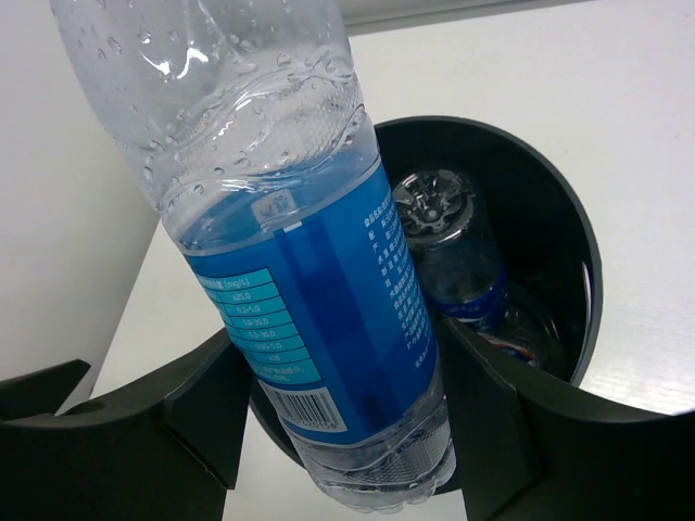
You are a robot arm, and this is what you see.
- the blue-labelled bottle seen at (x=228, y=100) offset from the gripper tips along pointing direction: 1 centimetre.
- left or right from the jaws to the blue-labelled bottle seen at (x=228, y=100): Left.
